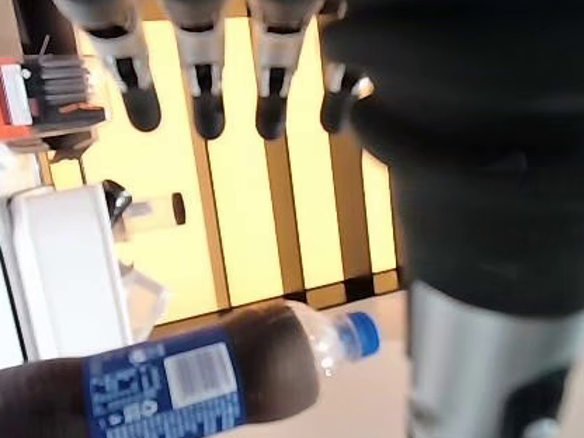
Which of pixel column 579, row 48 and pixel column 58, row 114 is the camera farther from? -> pixel column 58, row 114
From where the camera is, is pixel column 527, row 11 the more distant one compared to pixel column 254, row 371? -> nope
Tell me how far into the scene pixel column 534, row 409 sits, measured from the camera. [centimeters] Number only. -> 7.0
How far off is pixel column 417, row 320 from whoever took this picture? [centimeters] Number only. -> 7.3
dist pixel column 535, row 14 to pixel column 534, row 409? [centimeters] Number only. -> 5.6
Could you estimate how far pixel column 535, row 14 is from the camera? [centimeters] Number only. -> 4.8
